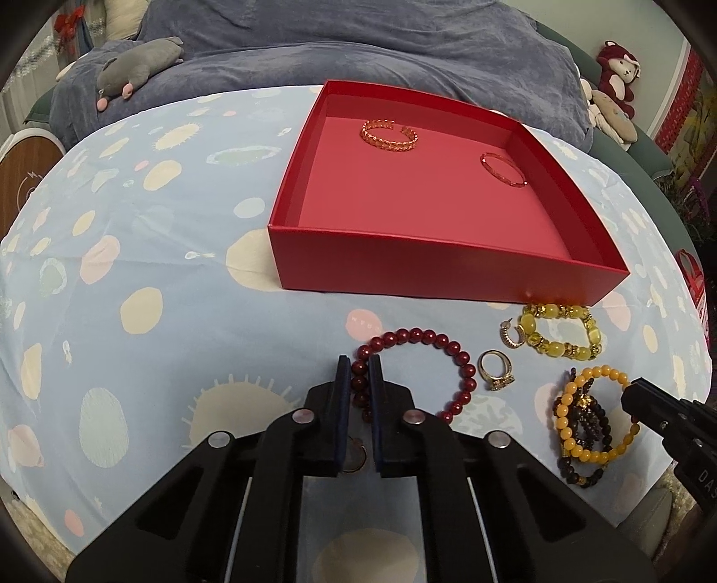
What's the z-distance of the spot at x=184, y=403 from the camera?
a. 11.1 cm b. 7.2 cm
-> a. 11.1 cm
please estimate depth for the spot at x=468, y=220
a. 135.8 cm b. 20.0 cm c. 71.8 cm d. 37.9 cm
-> b. 20.0 cm
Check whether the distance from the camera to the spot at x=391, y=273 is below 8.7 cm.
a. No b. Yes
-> a. No
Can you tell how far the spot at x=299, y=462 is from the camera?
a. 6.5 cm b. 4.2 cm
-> a. 6.5 cm
